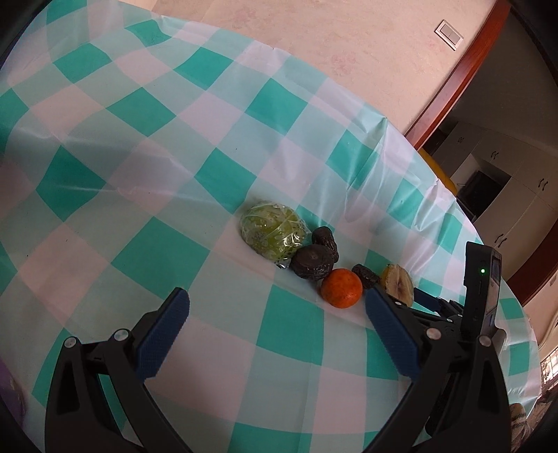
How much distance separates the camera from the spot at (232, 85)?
About 0.213 m.
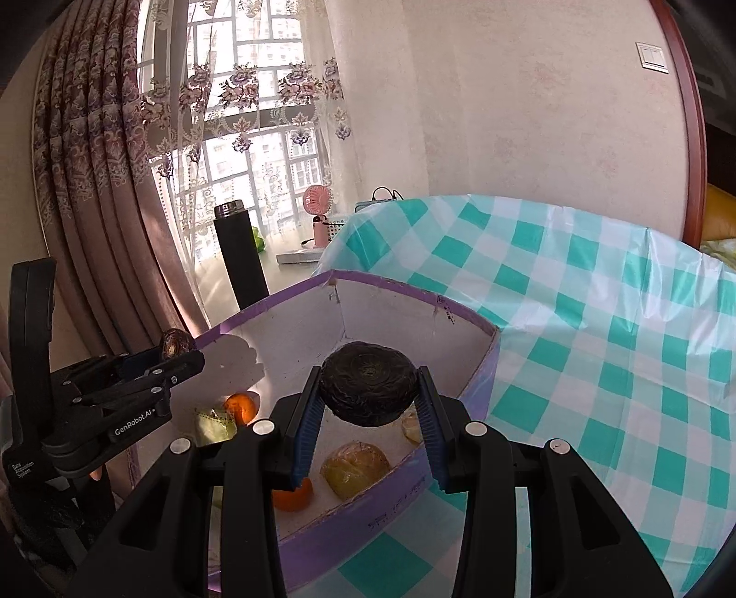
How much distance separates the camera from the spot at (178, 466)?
About 0.054 m.
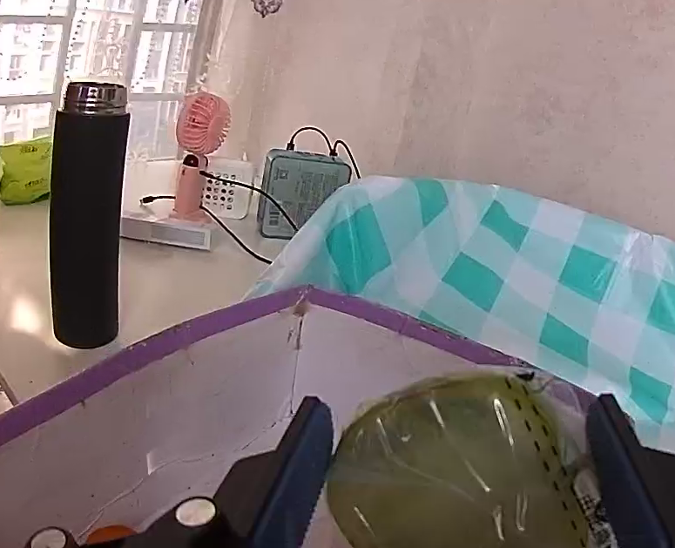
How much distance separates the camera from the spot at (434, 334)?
About 0.354 m.
